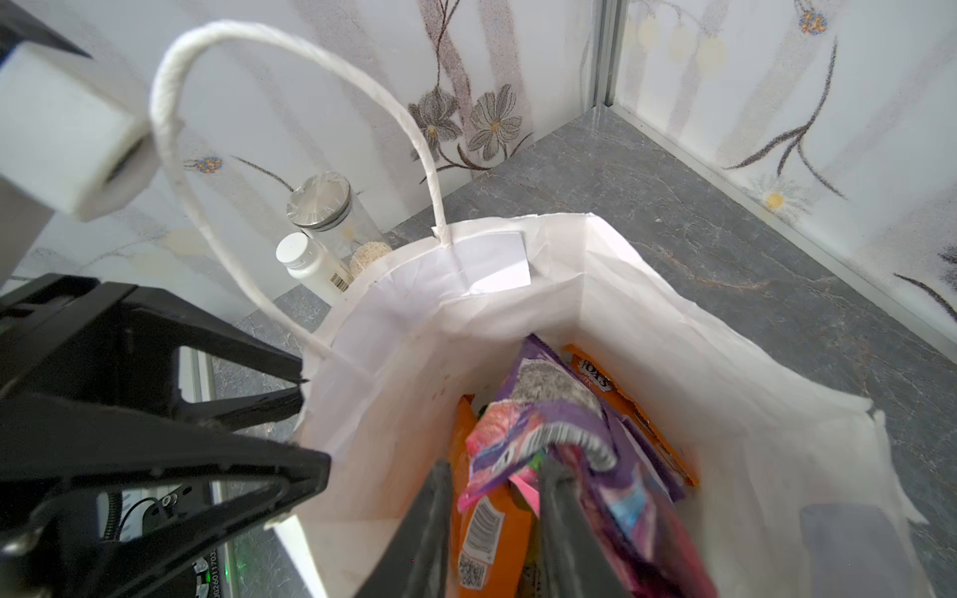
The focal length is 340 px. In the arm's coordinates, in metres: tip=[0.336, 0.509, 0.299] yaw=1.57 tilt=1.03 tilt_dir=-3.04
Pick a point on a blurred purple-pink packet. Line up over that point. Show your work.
Blurred purple-pink packet: at (539, 430)
Spot straight below the gripper: (538, 502)
Gap right in the picture ≈ 0.013 m
Gap up in the picture ≈ 0.024 m
Picture right, in the arm's axes = (cos(yaw), sin(yaw)) = (cos(1.57), sin(1.57)) = (0.001, 1.000)
Picture up, in the arm's axes = (-sin(yaw), cos(yaw)) = (-1.000, 0.001)
Move = gap right · picture right + gap up · picture up = 0.013 · (0.001, 1.000) + 0.024 · (-1.000, 0.001) = (-0.024, 0.013) m
Target = tip + move = (0.336, 0.509) + (-0.024, 0.013) = (0.312, 0.522) m
Length of the move = √((-0.024)² + 0.013²) = 0.027 m
Lined up already (within 0.02 m)? 0.027 ≥ 0.02, so no
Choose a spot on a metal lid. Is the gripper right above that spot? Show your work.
Metal lid: at (323, 207)
Spot straight below the gripper: (538, 502)
Gap right in the picture ≈ -0.191 m
Gap up in the picture ≈ 0.244 m
Picture right, in the arm's axes = (cos(yaw), sin(yaw)) = (cos(1.57), sin(1.57)) = (0.001, 1.000)
Picture up, in the arm's axes = (-sin(yaw), cos(yaw)) = (-1.000, 0.001)
Move = gap right · picture right + gap up · picture up = -0.191 · (0.001, 1.000) + 0.244 · (-1.000, 0.001) = (-0.244, -0.191) m
Target = tip + move = (0.336, 0.509) + (-0.244, -0.191) = (0.092, 0.318) m
Length of the move = √((-0.244)² + (-0.191)²) = 0.310 m
Lined up (within 0.02 m)? 0.310 ≥ 0.02, so no
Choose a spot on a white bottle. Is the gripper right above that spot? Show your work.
White bottle: at (310, 264)
Spot straight below the gripper: (538, 502)
Gap right in the picture ≈ -0.245 m
Gap up in the picture ≈ 0.230 m
Picture right, in the arm's axes = (cos(yaw), sin(yaw)) = (cos(1.57), sin(1.57)) = (0.001, 1.000)
Picture up, in the arm's axes = (-sin(yaw), cos(yaw)) = (-1.000, 0.001)
Move = gap right · picture right + gap up · picture up = -0.245 · (0.001, 1.000) + 0.230 · (-1.000, 0.001) = (-0.230, -0.245) m
Target = tip + move = (0.336, 0.509) + (-0.230, -0.245) = (0.106, 0.264) m
Length of the move = √((-0.230)² + (-0.245)²) = 0.336 m
Lined up (within 0.02 m)? 0.336 ≥ 0.02, so no
